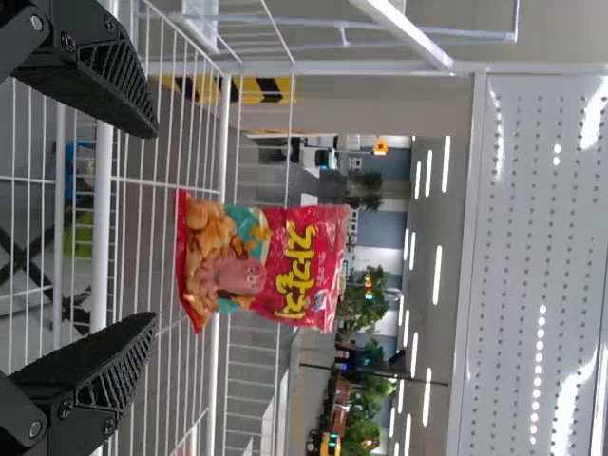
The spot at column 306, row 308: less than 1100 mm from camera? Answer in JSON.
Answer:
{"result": true}
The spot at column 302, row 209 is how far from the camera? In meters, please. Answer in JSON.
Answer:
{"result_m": 0.48}
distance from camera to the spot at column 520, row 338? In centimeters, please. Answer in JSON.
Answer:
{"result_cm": 49}
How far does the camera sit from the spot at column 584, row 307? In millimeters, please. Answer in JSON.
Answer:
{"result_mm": 477}
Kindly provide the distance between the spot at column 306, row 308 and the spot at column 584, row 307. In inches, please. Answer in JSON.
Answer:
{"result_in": 14}
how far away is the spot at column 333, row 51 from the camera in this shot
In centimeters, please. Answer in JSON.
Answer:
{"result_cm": 150}
